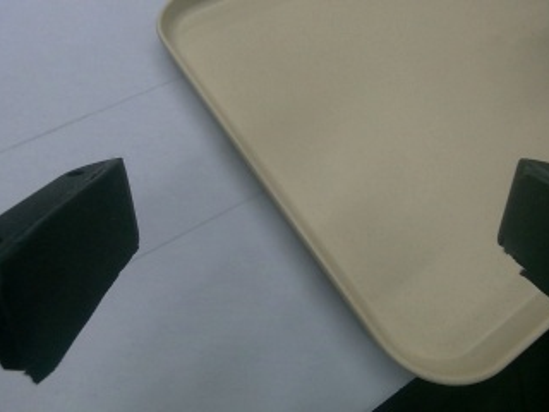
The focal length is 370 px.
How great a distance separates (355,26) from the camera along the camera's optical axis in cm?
23.1

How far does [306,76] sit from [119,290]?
151 mm

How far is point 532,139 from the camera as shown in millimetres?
198

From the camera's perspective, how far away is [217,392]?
0.148 meters

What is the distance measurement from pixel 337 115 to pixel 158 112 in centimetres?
9.8

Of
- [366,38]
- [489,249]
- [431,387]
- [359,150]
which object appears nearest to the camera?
[431,387]

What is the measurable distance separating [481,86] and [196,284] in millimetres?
194

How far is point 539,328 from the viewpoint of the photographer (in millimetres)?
148

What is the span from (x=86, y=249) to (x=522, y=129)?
22.3cm

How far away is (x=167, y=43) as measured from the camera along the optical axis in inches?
8.32

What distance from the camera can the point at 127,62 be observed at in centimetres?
22.0

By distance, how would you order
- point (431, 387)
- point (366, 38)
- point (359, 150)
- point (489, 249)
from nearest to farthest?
point (431, 387)
point (489, 249)
point (359, 150)
point (366, 38)

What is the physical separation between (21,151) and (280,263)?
0.145 m

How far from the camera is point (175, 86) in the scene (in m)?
0.213

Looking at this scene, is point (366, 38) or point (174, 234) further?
point (366, 38)

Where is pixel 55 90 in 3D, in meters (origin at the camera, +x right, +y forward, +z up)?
(-0.122, 0.211, 0.065)

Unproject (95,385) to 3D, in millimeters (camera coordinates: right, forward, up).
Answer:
(-71, 149, -71)

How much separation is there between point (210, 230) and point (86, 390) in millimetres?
80

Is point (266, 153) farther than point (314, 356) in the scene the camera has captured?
Yes

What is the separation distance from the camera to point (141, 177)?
18.8 centimetres

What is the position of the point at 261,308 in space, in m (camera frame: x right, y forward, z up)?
(-0.005, 0.161, -0.044)

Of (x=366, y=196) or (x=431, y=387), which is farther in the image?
(x=366, y=196)

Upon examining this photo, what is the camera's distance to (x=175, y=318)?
0.159 m
